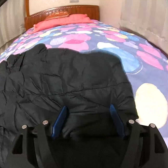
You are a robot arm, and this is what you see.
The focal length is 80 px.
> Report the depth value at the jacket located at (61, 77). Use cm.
It's roughly 12.8 centimetres from the lens.
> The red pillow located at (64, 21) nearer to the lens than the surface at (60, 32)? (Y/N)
N
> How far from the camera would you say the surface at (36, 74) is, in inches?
5.5 inches.
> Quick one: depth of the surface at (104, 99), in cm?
It's about 10.7 centimetres away.
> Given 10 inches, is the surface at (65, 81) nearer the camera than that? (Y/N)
Y
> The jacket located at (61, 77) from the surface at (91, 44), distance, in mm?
roughly 213 millimetres
